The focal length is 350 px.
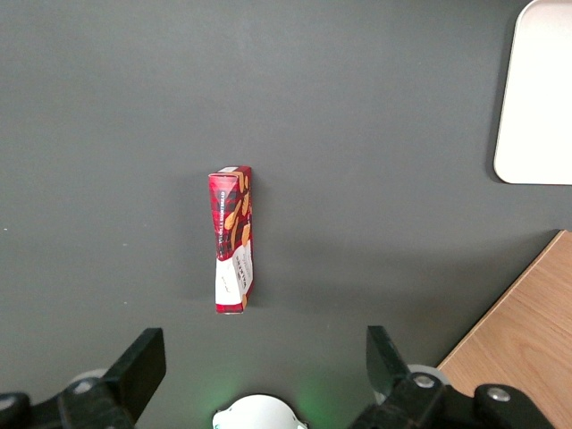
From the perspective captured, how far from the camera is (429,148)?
55.4 centimetres

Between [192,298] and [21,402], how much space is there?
554mm

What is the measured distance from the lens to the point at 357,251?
23.60 inches

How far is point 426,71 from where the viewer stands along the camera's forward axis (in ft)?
1.73

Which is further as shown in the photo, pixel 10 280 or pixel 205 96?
pixel 10 280

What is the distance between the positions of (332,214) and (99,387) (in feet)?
1.65

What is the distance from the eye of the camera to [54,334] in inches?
26.04

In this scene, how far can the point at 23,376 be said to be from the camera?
68.6 centimetres

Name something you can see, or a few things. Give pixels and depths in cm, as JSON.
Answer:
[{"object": "box", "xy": [231, 239], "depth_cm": 50.3}]

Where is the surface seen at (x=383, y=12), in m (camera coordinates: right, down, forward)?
(0.141, -0.306, 0.510)

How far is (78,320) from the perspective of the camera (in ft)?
2.14

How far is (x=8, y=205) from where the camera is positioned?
602 mm

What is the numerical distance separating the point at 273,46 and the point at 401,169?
278mm

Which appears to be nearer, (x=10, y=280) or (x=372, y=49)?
(x=372, y=49)

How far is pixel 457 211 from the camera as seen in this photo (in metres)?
0.58

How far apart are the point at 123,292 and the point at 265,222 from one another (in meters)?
0.30

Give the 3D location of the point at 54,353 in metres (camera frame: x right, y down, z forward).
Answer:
(-0.457, 0.262, 0.671)

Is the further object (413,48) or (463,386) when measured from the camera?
(463,386)
